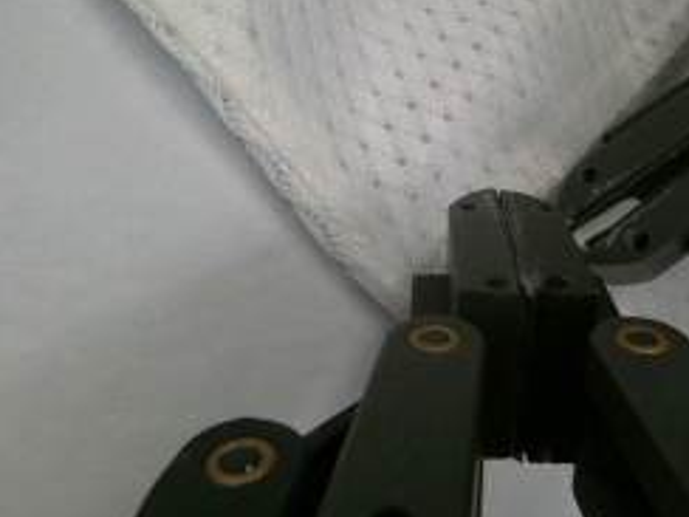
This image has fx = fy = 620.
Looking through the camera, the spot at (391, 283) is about 11 centimeters away.
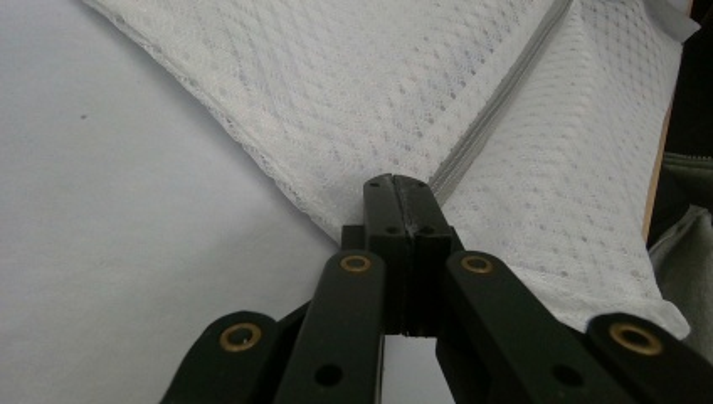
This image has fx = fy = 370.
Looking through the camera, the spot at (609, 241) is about 16 centimeters away.
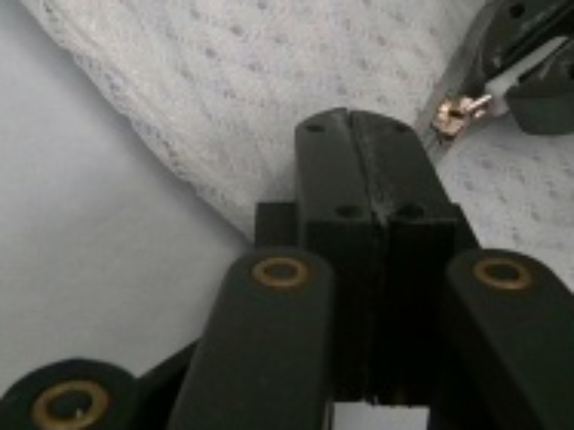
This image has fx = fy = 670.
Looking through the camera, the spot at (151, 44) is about 11 centimeters away.
